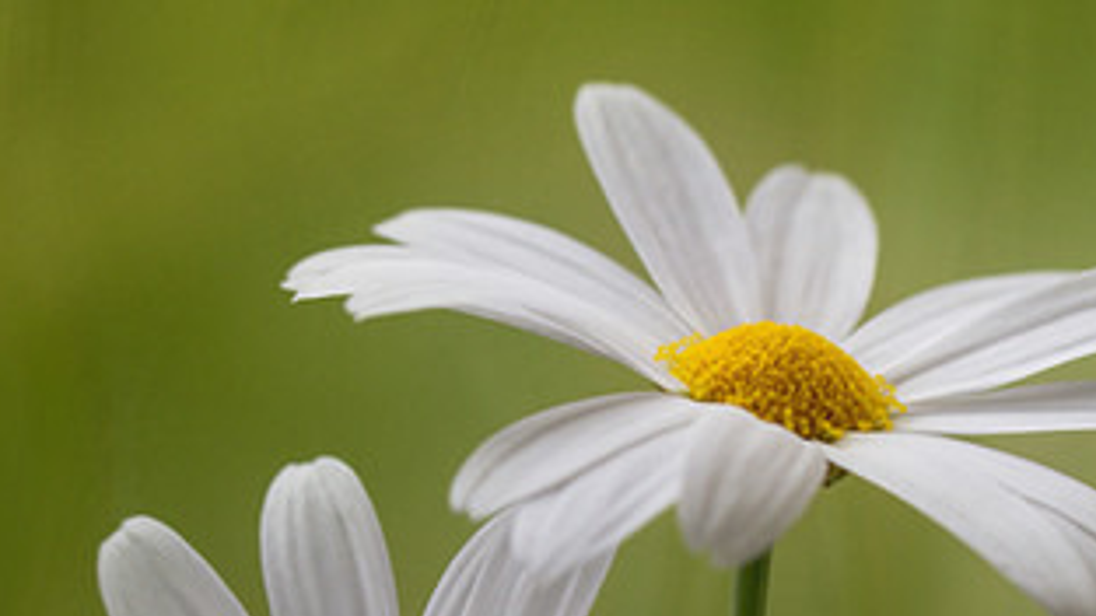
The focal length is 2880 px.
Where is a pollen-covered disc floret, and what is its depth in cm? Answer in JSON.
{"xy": [786, 379], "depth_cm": 15.4}
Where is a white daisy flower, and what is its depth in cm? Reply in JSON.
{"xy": [807, 372], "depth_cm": 15.4}
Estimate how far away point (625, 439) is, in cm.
14.3
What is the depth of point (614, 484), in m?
0.139
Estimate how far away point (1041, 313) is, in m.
0.162
